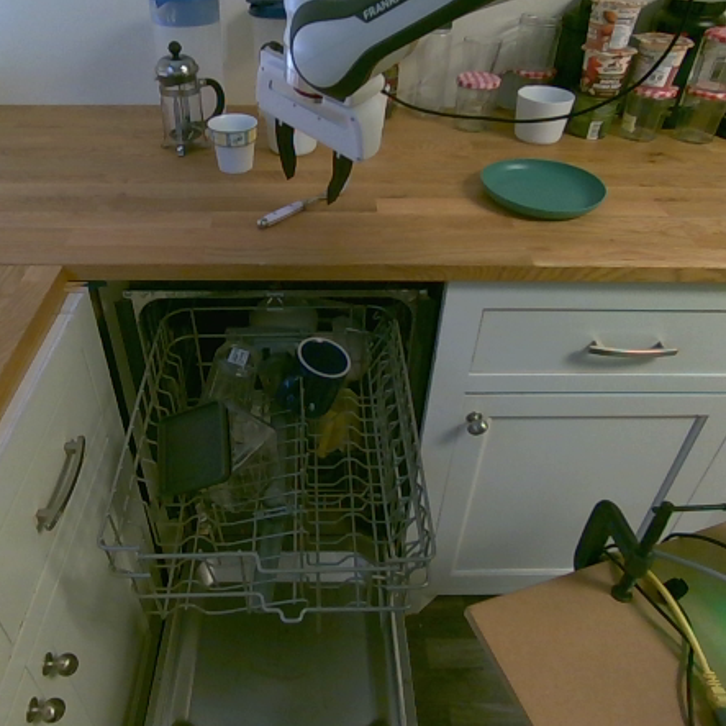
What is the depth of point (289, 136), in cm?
92.8
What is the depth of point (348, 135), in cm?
82.7
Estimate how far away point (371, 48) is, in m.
0.628
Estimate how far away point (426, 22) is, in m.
0.587
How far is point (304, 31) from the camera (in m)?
0.653
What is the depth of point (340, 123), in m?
0.830
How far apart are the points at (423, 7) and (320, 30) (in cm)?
10.8
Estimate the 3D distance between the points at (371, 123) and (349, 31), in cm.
18.9
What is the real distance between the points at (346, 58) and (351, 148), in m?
0.196
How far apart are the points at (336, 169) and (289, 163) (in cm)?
10.3
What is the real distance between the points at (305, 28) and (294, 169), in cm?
33.4
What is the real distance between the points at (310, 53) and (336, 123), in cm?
17.9
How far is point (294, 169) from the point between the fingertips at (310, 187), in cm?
4.1
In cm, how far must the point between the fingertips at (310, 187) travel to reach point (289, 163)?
4.7
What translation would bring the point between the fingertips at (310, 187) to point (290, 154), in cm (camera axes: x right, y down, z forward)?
-2.9, -4.5, -1.2
